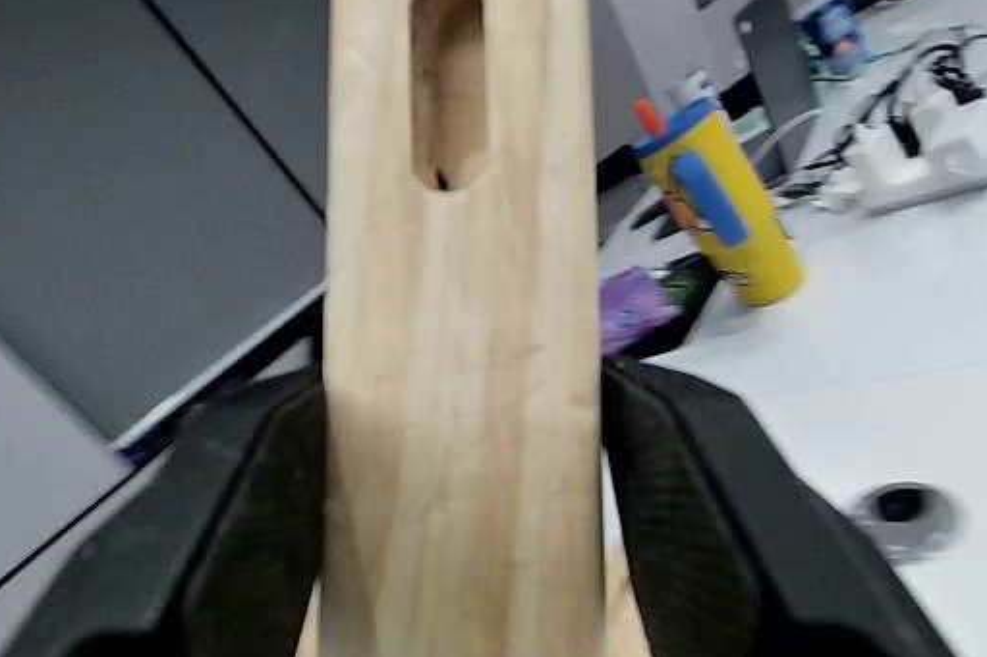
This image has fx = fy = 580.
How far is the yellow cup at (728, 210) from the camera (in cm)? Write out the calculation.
Physical size: about 21.0 cm
Edges: (670, 120), (784, 297)
Size in the image = sqrt((784 - 670)^2 + (297 - 120)^2) = 211 px
Depth = focal length * physical size / size in the image = 580 * 21.0 / 211 = 57.7 cm
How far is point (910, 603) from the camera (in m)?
0.049
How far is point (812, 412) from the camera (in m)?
0.432
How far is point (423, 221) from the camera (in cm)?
8.6
